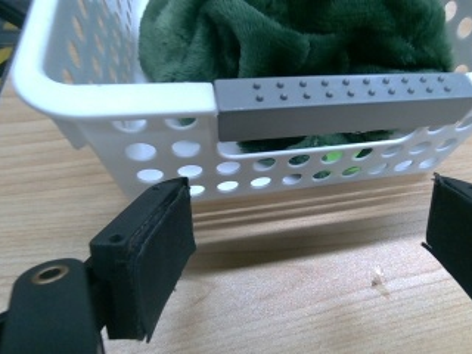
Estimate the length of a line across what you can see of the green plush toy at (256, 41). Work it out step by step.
Real size: about 15.9 cm
Edges: (139, 41), (447, 41)
Size in the image = 447 - 139 = 308 px
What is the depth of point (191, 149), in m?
0.102
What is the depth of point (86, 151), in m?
0.155
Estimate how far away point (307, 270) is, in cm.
13.8
